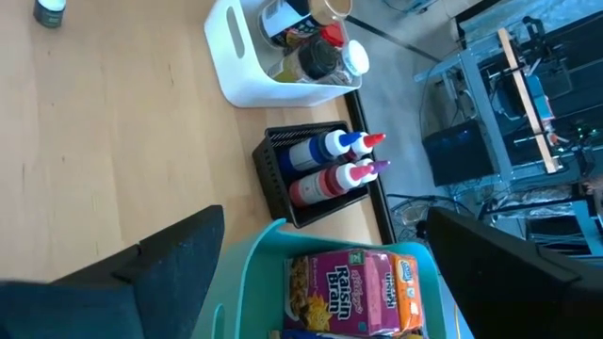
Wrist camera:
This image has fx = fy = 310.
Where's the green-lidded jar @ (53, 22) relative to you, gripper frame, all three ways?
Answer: The hand-frame displacement from the fingertips to the green-lidded jar @ (53, 22) is 220 mm to the left, 81 mm up and 188 mm forward.
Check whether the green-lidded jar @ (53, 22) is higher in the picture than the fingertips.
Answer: Yes.
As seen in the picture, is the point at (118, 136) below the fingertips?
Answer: No.
